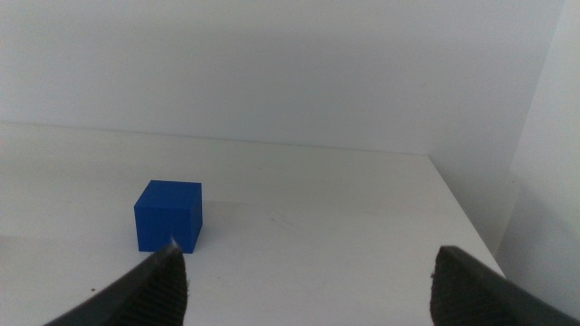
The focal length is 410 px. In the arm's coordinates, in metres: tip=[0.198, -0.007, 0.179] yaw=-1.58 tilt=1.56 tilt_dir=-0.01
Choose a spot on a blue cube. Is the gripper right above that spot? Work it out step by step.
Blue cube: pixel (168, 206)
Going straight down, the gripper lands: below the picture
Gap right in the picture ≈ -0.111 m
Gap up in the picture ≈ 0.231 m
Picture right, in the arm's axes = (cos(yaw), sin(yaw)) = (cos(-1.58), sin(-1.58)) = (-0.009, -1.000)
Picture up, in the arm's axes = (-sin(yaw), cos(yaw)) = (1.000, -0.009)
Move = gap right · picture right + gap up · picture up = -0.111 · (-0.009, -1.000) + 0.231 · (1.000, -0.009) = (0.232, 0.109) m
Target = tip + move = (0.198, -0.007) + (0.232, 0.109) = (0.430, 0.102) m
Distance to move = √(0.232² + 0.109²) = 0.256 m
Lined up (within 0.02 m)? 0.256 ≥ 0.02, so no
